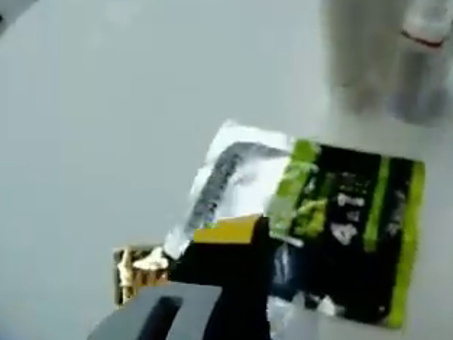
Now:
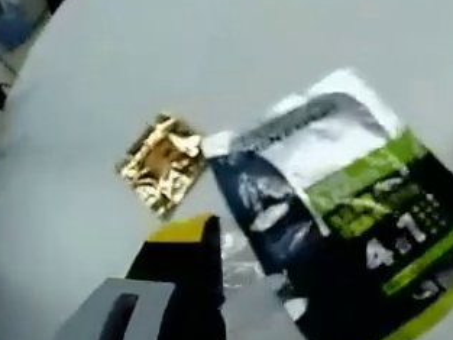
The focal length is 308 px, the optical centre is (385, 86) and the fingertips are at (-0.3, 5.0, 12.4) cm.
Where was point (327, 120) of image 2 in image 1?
[239, 169]
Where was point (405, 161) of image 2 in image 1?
[311, 161]
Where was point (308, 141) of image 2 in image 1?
[237, 192]
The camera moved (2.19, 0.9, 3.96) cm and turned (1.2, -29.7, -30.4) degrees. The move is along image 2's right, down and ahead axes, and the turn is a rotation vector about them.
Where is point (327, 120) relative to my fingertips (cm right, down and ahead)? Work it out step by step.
In image 1: (239, 169)
Lens distortion: too large to triangulate
Depth ≈ 19.0 cm
Right of the camera = (x - centre x) × depth / focal length = (327 - 385) × 19.0 / 308 = -3.6 cm
Down from the camera = (y - centre y) × depth / focal length = (120 - 86) × 19.0 / 308 = 2.1 cm
Offset = (right, down, depth) - fingertips = (-3.6, 2.1, 19.0) - (-0.3, 5.0, 12.4) = (-3.3, -2.9, 6.6) cm
If I closed now, would that point be between the fingertips? no
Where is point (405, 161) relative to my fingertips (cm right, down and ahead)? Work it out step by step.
In image 1: (311, 161)
Lens distortion: too large to triangulate
Depth ≈ 17.4 cm
Right of the camera = (x - centre x) × depth / focal length = (405 - 385) × 17.4 / 308 = 1.1 cm
Down from the camera = (y - centre y) × depth / focal length = (161 - 86) × 17.4 / 308 = 4.2 cm
Offset = (right, down, depth) - fingertips = (1.1, 4.2, 17.4) - (-0.3, 5.0, 12.4) = (1.4, -0.8, 5.0) cm
If I closed now, would that point be between the fingertips? no
